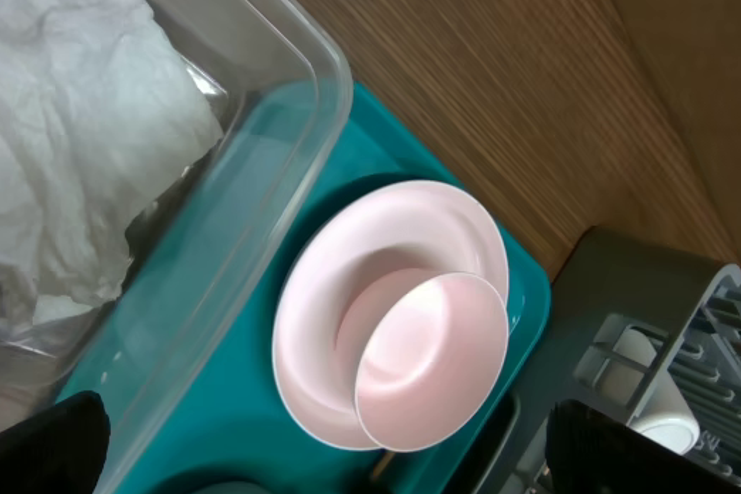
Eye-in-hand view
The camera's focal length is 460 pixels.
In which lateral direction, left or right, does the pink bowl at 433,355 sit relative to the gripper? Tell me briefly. Should be right.
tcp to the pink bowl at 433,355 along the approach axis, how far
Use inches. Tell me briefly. Approx. 8.1in.
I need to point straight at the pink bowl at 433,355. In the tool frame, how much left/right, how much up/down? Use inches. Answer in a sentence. It's 3.1in to the right and 5.8in down.
